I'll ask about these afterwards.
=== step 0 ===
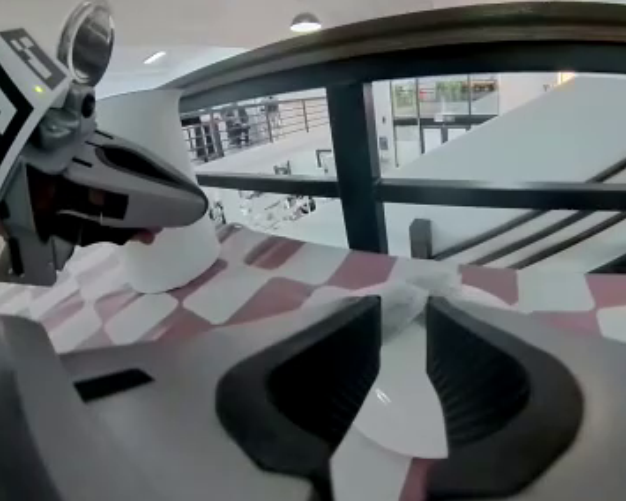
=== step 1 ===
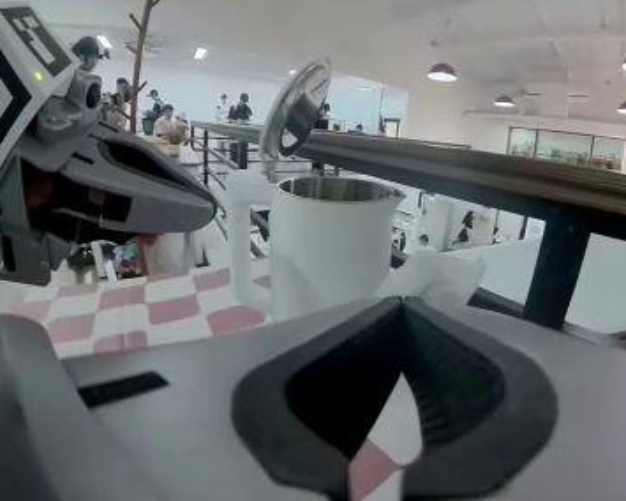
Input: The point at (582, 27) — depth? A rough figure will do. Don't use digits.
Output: One thousand seven hundred four millimetres
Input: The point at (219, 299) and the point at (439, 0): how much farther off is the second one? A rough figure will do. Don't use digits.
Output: Two thousand two hundred six millimetres
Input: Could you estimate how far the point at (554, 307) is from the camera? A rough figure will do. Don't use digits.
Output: Two hundred sixty-nine millimetres
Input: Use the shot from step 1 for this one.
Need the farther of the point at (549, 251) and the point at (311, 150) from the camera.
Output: The point at (311, 150)
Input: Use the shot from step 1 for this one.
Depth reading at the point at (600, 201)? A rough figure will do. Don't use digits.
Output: One hundred seventy-nine millimetres
